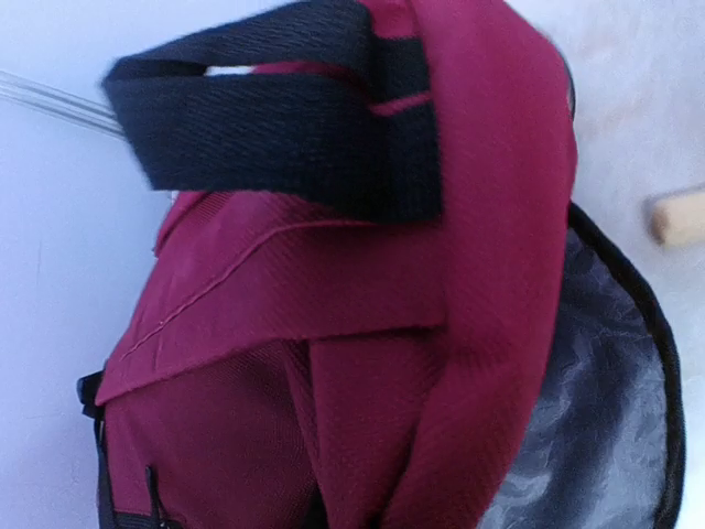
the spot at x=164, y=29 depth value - 0.411m
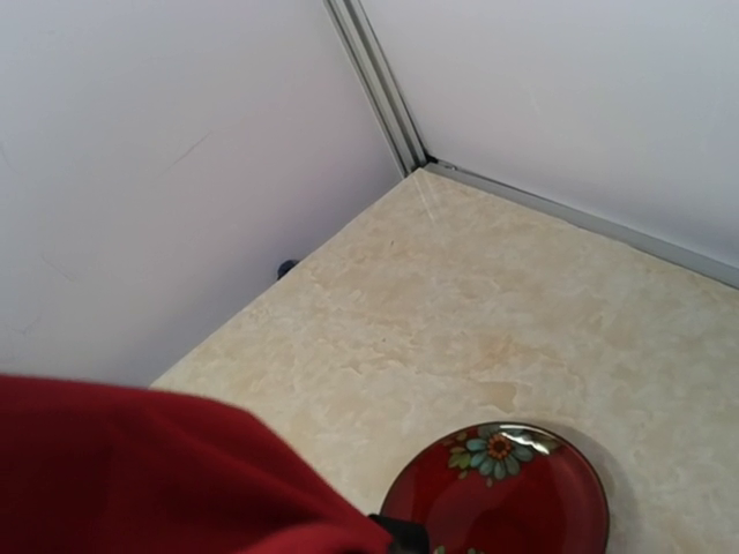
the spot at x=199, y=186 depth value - 0.666m
